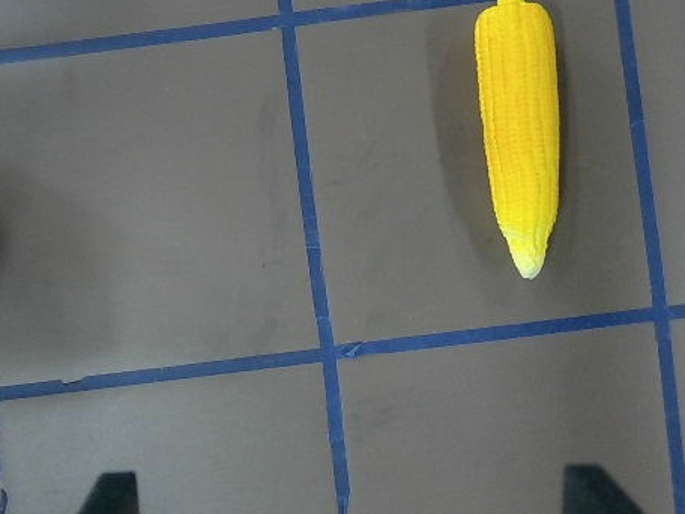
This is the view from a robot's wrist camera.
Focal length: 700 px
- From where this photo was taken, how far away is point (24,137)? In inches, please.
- 18.8 inches
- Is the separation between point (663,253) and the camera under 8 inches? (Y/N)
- N
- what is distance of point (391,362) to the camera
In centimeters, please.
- 50.0 centimeters
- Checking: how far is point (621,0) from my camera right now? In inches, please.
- 19.6 inches
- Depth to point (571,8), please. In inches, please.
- 19.5 inches
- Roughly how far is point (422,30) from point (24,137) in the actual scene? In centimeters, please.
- 29.1 centimeters
